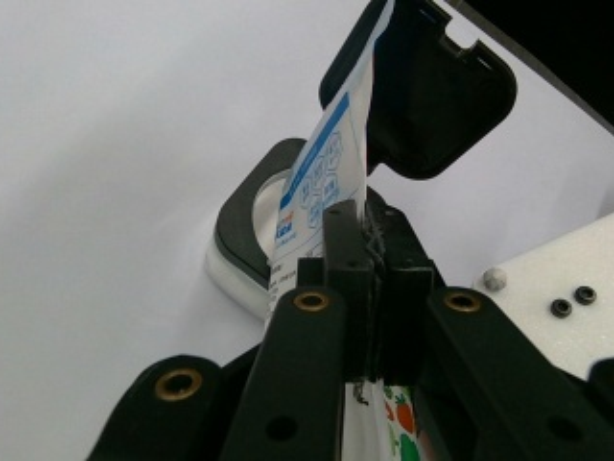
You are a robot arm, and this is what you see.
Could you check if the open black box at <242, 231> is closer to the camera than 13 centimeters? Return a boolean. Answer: false
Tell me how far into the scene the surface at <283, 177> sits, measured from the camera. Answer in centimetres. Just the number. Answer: 21.0
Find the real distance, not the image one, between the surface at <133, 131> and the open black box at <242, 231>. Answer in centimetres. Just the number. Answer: 13.6
